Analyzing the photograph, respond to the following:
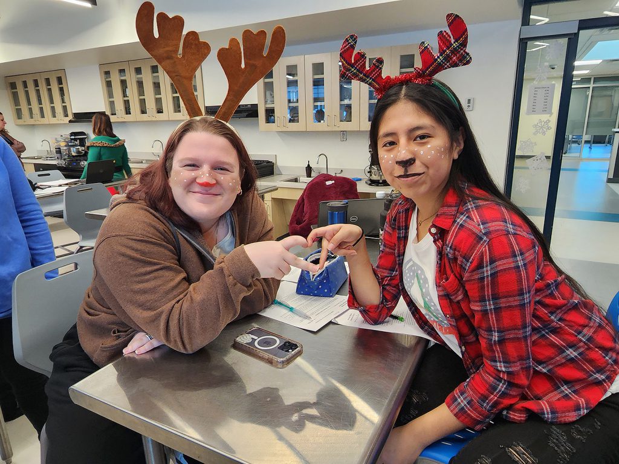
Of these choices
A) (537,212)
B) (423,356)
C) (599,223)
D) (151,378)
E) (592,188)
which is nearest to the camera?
(151,378)

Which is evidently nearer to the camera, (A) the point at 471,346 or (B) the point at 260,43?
(A) the point at 471,346

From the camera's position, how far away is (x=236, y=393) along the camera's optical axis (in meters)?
0.82

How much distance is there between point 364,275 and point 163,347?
0.59 metres

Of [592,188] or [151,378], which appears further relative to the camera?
[592,188]

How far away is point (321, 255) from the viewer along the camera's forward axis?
1.02 m

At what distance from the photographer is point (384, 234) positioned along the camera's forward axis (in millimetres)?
1242

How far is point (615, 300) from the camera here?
1.14 meters

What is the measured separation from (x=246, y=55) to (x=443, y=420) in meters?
1.20

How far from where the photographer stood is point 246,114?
4.63m

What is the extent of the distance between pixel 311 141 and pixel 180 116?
1837mm

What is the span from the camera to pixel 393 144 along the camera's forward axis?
99 centimetres

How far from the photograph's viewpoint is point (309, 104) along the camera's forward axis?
4289 millimetres

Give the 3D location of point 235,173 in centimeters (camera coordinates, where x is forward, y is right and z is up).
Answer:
(113, -21, 17)

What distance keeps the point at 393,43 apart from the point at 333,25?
2.47 feet

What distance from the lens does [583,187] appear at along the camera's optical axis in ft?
24.5

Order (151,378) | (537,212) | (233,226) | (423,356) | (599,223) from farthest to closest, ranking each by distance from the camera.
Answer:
(599,223) → (537,212) → (233,226) → (423,356) → (151,378)

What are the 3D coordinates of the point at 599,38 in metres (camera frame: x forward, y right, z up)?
(5.25, 3.89, 2.59)

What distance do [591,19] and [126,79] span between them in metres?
5.40

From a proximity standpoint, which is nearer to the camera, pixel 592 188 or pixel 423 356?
pixel 423 356

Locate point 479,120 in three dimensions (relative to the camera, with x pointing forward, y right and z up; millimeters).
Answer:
(3949, 1717, 1126)

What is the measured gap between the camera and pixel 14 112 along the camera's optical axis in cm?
718

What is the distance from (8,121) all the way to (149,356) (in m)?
8.58
